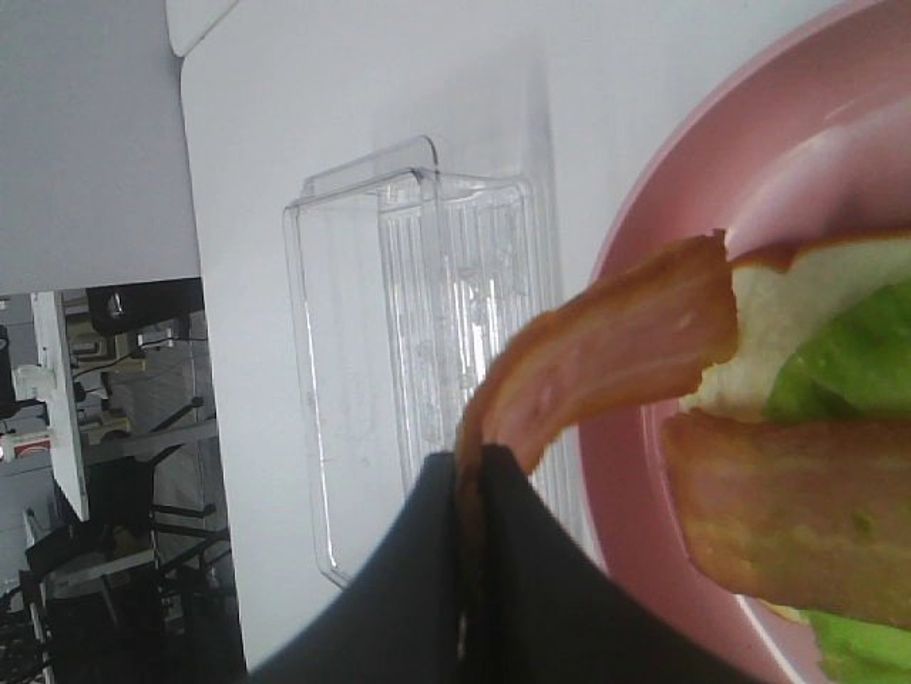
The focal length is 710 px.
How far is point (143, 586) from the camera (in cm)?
221.2
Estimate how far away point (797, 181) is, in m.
0.178
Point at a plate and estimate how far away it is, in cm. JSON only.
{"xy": [794, 153], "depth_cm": 17.6}
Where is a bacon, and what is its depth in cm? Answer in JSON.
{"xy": [794, 512], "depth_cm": 16.3}
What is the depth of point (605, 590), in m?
0.076
